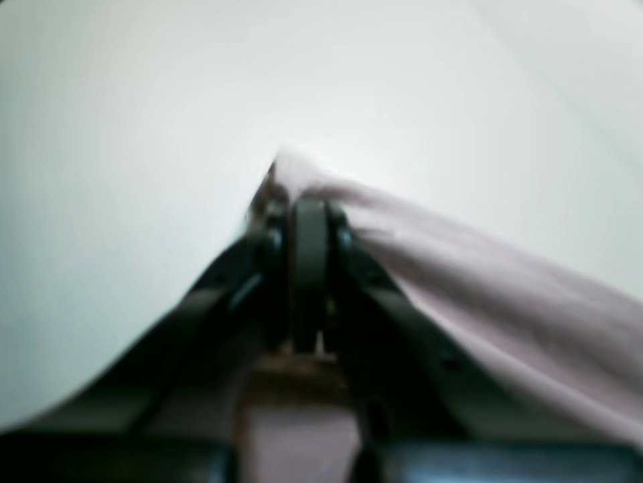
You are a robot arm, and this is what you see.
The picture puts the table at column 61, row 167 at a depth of 18.0 cm.
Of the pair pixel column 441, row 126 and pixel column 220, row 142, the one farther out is pixel column 441, row 126.
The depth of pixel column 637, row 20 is 37.9 cm.
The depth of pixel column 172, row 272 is 16.9 cm.
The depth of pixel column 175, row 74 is 22.9 cm.
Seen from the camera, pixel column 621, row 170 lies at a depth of 29.3 cm.
